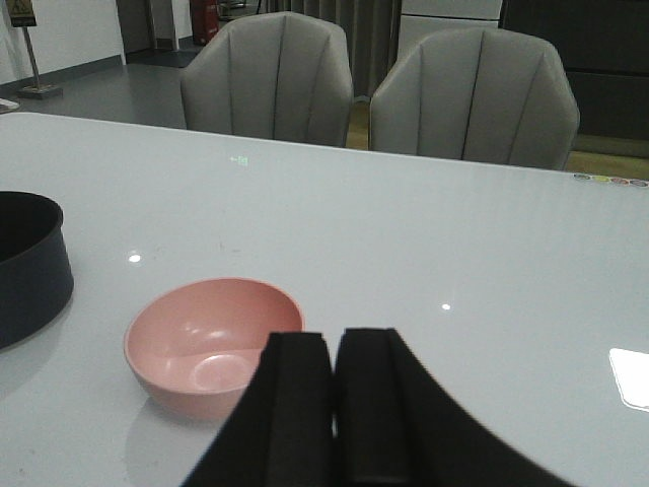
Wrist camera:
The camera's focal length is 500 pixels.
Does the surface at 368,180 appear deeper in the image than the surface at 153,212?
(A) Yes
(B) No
(A)
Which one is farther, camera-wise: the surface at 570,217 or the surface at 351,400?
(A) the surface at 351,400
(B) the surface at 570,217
(B)
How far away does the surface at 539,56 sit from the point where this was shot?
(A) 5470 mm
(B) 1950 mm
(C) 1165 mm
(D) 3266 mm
(C)
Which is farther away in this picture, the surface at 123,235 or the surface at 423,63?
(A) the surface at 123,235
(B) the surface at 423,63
(B)
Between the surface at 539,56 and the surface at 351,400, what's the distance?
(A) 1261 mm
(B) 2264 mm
(A)
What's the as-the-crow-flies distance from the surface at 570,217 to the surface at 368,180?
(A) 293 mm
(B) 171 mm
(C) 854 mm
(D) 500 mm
(A)
